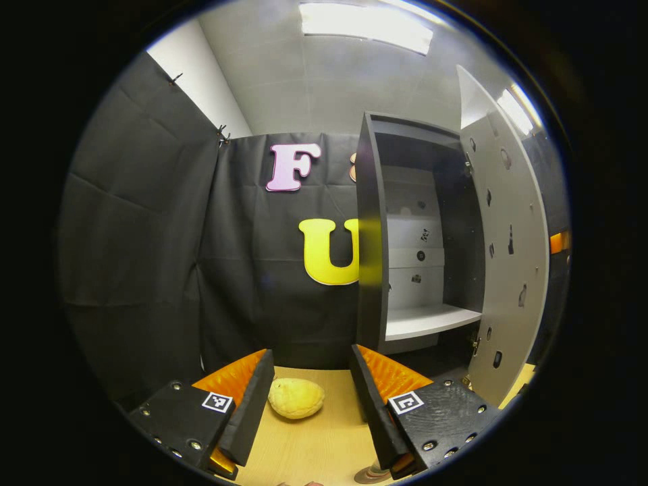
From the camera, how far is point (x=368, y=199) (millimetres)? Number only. 606
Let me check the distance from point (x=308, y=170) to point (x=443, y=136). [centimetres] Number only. 71.7
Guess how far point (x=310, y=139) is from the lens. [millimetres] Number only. 1171
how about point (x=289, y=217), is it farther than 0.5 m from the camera Yes
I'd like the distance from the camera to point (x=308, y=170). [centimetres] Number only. 108.0
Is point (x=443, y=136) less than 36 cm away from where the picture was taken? No
